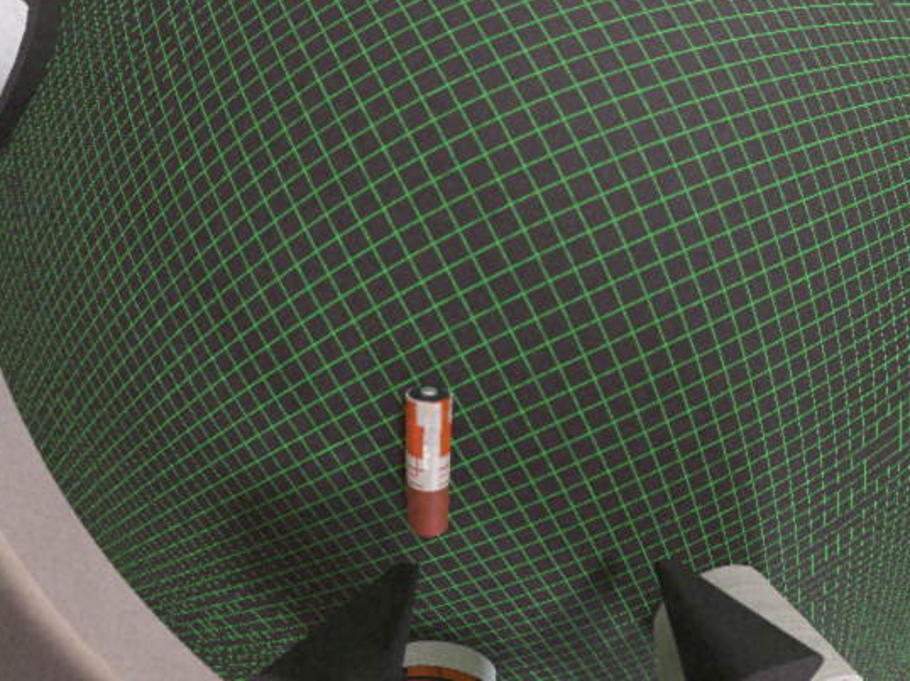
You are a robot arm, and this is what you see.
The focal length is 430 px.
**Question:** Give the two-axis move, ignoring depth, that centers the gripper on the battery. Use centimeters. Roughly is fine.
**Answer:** Translate 3 centimeters left and 3 centimeters up.

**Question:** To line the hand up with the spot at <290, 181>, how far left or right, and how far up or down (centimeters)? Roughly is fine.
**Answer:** Shift 8 centimeters left and 12 centimeters up.

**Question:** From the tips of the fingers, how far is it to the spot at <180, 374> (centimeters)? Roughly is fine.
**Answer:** Something like 15 centimeters.

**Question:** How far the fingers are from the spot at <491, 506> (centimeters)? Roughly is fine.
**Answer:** 3 centimeters.

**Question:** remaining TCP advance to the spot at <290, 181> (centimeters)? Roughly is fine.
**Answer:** 3 centimeters or so.

